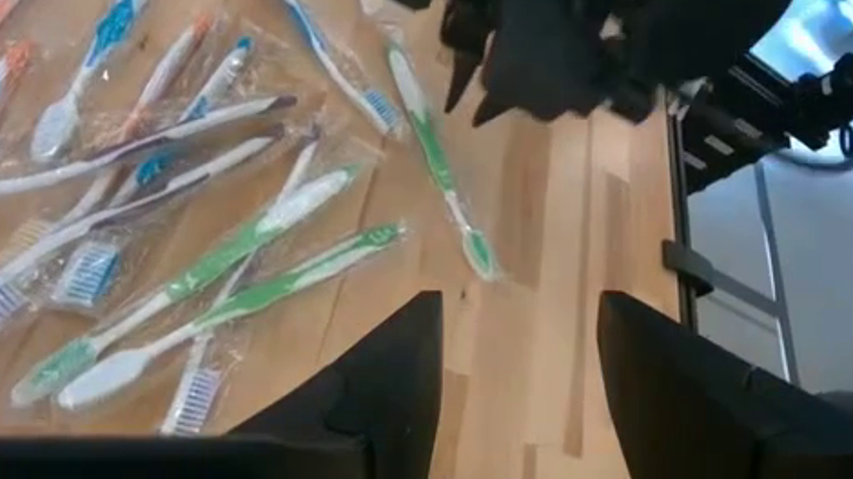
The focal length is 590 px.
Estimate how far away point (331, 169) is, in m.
0.35
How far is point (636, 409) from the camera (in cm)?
8.7
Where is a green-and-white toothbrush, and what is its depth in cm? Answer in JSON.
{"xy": [294, 205], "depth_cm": 31.6}
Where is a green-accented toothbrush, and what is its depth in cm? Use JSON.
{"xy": [120, 369], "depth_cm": 25.0}
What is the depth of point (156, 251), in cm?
28.1
